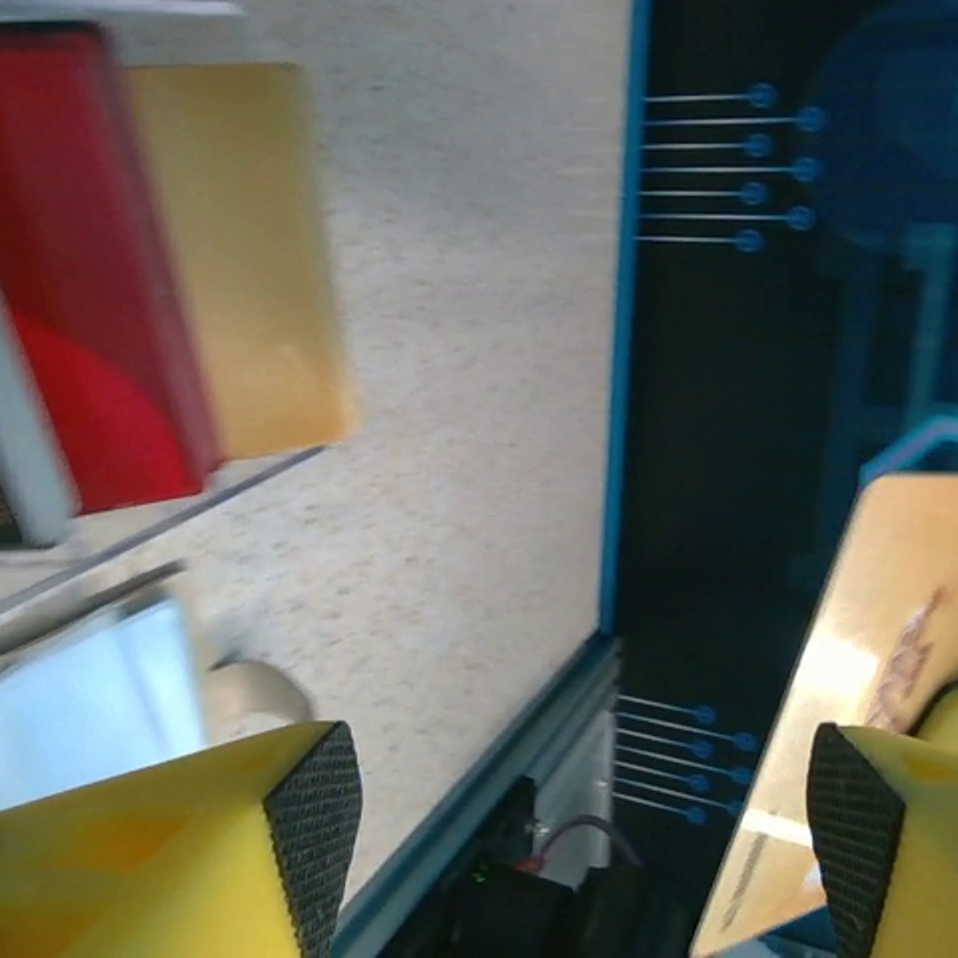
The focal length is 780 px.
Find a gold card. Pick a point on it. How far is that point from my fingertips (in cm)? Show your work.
Where the fingertips would meet: at (583, 763), depth ~ 9.3 cm
Gold card: at (224, 130), depth ~ 16.1 cm
Forward = object depth - fingertip depth = 16.1 - 9.3 = 6.8 cm
Right of the fingertips ~ -7.4 cm
Down from the fingertips ~ -10.7 cm
Total distance = sqrt(forward**2 + right**2 + down**2) = sqrt(6.8**2 + (-7.4)**2 + (-10.7)**2) = 14.7 cm
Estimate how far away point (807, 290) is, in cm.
62.4
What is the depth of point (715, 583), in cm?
70.1
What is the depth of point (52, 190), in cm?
13.9
